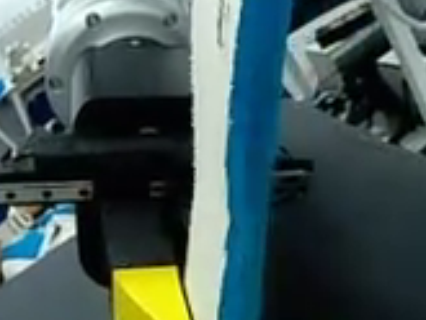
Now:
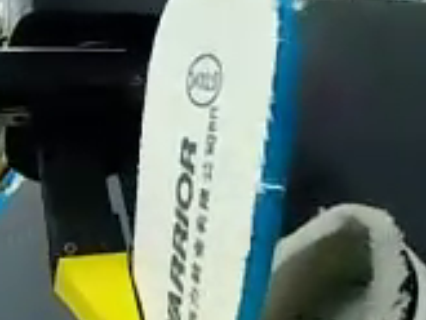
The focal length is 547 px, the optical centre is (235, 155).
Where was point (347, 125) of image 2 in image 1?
[362, 280]
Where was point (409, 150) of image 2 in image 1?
out of view
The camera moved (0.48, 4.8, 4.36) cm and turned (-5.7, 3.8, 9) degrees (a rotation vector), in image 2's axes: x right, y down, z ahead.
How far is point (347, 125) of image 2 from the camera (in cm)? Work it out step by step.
Same point in image 1: (362, 280)
Lens distortion: too large to triangulate
Depth ≈ 28.3 cm
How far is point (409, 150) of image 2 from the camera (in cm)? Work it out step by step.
Same point in image 1: out of view, so can't triangulate
Depth ≈ 23.9 cm
